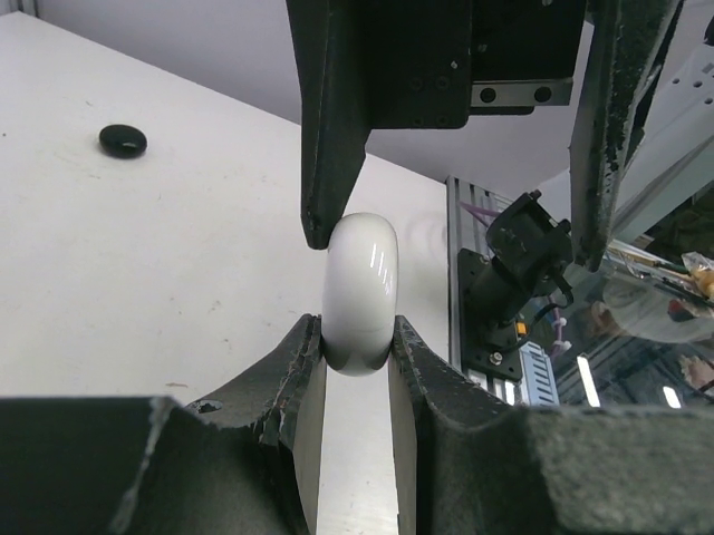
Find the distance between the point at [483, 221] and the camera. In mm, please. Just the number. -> 677
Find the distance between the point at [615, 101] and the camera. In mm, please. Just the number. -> 104
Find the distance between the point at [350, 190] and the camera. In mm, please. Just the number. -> 152
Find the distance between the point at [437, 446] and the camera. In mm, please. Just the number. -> 52
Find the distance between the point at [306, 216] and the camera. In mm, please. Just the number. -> 125
